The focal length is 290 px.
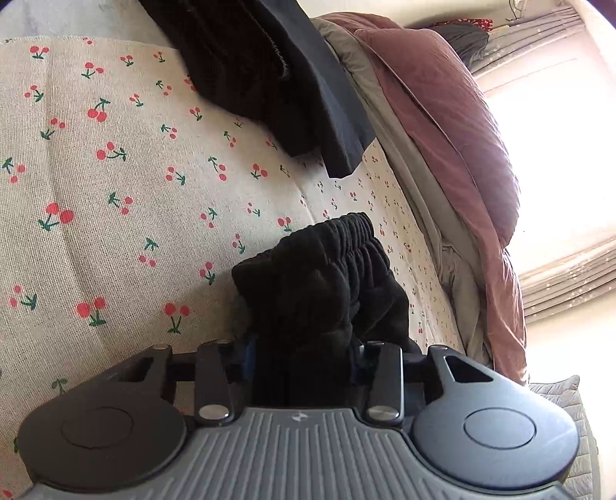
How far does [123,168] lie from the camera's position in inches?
4.71

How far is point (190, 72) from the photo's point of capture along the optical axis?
171 millimetres

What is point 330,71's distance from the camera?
12.19 inches

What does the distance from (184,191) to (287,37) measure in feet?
0.537

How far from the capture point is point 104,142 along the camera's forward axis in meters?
0.113

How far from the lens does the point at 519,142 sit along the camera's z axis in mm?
1695

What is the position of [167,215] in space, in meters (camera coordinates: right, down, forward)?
(-0.068, -0.024, 0.136)

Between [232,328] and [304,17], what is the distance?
44.5 centimetres

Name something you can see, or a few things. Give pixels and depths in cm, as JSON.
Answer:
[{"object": "dark garment", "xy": [277, 85], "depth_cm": 19.8}, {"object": "pants", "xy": [331, 277], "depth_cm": 11.3}]

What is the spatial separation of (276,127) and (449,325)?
536 mm

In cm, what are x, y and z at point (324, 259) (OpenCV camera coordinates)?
(1.0, -0.1, 11.6)

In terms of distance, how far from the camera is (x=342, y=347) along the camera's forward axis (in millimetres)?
106

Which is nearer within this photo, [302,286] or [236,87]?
[302,286]

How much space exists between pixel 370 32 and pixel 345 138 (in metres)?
0.534

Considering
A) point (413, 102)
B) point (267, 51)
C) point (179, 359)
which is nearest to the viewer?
point (179, 359)

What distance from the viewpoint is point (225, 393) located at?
0.066 m

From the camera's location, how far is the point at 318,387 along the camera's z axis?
0.105 metres

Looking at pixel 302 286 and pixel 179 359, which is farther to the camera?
pixel 302 286
